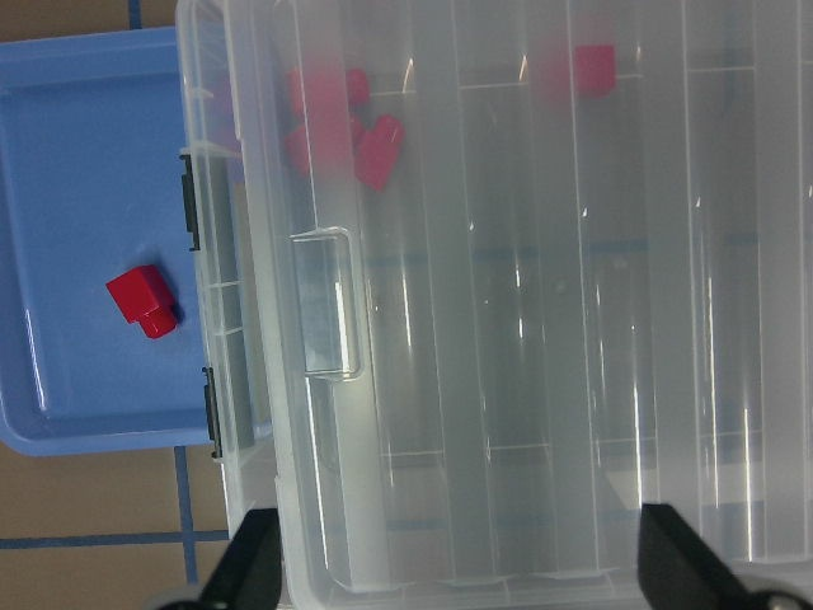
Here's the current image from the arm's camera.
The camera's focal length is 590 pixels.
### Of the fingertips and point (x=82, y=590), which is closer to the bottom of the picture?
point (x=82, y=590)

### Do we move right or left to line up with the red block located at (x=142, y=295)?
left

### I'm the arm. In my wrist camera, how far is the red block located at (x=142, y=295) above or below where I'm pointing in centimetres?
3.2 up

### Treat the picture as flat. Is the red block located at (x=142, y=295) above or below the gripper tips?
above

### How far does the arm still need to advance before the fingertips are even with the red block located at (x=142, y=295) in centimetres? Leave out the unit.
31.5

